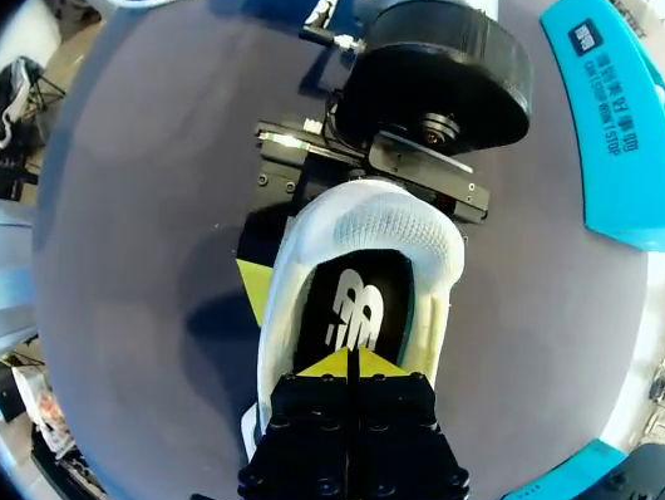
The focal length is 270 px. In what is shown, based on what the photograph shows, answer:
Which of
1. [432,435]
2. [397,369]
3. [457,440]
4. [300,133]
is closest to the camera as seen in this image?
[432,435]

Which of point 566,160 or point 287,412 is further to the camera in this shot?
point 566,160

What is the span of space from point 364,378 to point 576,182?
31.1 centimetres

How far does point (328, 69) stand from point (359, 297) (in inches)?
6.79

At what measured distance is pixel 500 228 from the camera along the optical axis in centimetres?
18.6

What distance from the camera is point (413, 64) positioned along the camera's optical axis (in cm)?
5.9

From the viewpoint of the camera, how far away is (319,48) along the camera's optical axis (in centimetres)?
17.3

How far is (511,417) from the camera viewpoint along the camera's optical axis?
193 millimetres

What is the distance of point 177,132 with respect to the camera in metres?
0.166

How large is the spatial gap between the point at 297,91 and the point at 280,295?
16.0 centimetres

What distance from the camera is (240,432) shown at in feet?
0.563

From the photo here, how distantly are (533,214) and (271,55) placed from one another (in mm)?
269

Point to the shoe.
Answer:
[375,216]

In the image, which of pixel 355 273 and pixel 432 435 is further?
pixel 355 273

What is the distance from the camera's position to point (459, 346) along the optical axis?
0.185m

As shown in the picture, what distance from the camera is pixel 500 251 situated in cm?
18.7

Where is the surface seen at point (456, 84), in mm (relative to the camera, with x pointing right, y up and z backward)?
(35, 49, -60)

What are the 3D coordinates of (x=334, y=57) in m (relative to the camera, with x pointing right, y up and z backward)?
(-0.002, 0.157, -0.174)
